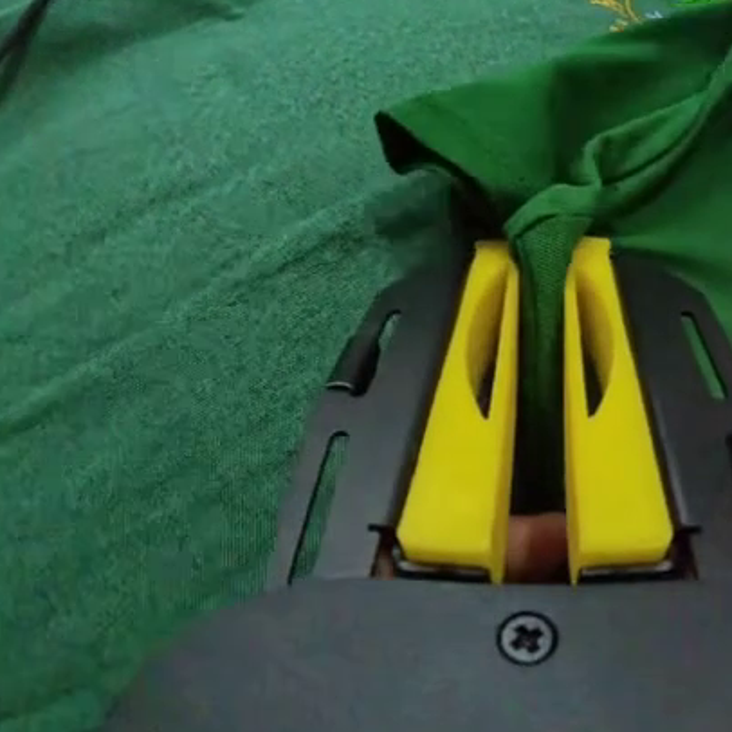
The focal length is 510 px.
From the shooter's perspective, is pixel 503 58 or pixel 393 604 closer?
pixel 393 604

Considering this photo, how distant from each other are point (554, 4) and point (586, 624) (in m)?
0.374

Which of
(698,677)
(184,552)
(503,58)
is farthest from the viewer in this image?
(503,58)

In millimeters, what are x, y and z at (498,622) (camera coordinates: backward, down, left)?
(-55, 30, -13)

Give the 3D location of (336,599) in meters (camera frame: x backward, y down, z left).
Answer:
(-0.061, 0.028, 0.005)

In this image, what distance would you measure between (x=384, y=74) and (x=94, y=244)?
0.552 feet

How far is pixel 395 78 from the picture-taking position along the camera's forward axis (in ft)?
0.809

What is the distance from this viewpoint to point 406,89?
0.245m

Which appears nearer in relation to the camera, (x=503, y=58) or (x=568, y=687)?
(x=568, y=687)

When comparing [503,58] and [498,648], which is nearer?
[498,648]

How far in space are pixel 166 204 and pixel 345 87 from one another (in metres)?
0.108

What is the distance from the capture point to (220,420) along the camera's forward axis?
7.84 inches

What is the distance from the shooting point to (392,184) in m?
0.225

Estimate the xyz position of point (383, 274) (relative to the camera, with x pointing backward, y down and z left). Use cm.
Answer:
(-21.4, -3.8, -0.7)

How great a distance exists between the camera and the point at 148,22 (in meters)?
0.250

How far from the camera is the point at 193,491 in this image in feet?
0.634

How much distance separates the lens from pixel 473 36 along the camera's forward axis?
26.1 centimetres

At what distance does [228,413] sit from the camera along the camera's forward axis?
0.655ft

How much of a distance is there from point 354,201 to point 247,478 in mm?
124

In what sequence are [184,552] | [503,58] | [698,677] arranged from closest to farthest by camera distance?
[698,677] → [184,552] → [503,58]

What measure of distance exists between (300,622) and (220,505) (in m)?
0.141

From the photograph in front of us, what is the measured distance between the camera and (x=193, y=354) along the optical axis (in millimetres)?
205
